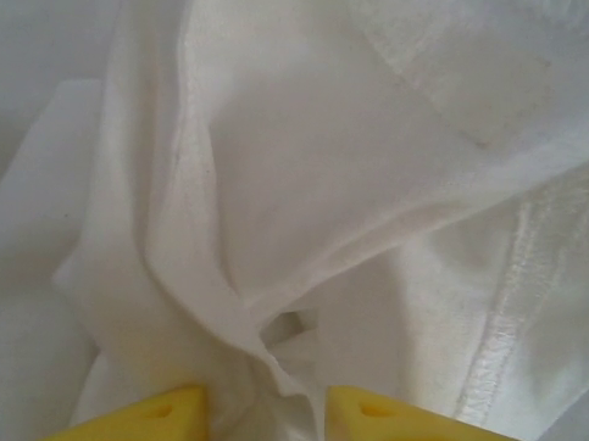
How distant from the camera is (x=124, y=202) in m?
0.09

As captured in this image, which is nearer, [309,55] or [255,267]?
[255,267]

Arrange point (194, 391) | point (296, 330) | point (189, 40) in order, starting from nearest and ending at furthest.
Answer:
point (194, 391)
point (189, 40)
point (296, 330)

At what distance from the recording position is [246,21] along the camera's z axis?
0.469 feet

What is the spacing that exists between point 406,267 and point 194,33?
4.02 inches

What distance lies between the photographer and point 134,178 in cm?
8.9

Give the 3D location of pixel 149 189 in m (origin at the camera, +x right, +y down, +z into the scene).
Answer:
(-0.028, -0.006, 0.090)

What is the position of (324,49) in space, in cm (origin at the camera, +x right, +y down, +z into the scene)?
(1.0, -5.7, 16.1)

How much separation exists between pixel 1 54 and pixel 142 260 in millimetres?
66

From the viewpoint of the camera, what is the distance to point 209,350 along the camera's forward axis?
9.0 centimetres

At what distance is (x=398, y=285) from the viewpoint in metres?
0.17

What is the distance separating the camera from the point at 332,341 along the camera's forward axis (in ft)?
0.51

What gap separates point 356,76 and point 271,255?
7.5cm

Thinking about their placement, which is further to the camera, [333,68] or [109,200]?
[333,68]

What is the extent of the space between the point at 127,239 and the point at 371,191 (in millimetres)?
83

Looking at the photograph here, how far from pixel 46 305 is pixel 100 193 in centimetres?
3.9

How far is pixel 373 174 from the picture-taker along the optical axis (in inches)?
5.97

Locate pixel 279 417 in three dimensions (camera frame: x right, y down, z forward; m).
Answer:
(-0.003, 0.040, 0.096)

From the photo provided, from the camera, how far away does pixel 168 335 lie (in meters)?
0.09

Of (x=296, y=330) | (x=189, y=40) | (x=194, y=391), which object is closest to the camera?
(x=194, y=391)

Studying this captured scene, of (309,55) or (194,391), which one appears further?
(309,55)

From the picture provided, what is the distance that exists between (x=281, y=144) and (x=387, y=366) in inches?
3.19

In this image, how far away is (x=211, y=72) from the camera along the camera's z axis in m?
0.13
